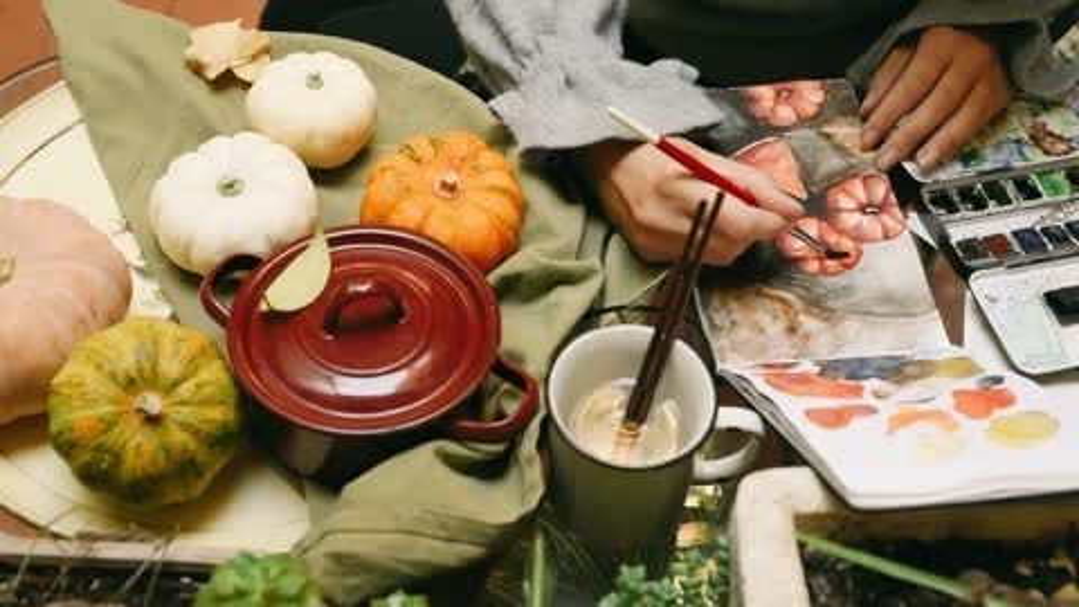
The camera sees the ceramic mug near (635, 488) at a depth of 35.9 inches.
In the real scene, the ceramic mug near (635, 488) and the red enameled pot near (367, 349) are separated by 6.2 inches, point to point.
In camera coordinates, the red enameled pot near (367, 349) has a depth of 37.2 inches.
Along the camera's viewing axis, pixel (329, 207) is 42.8 inches out.
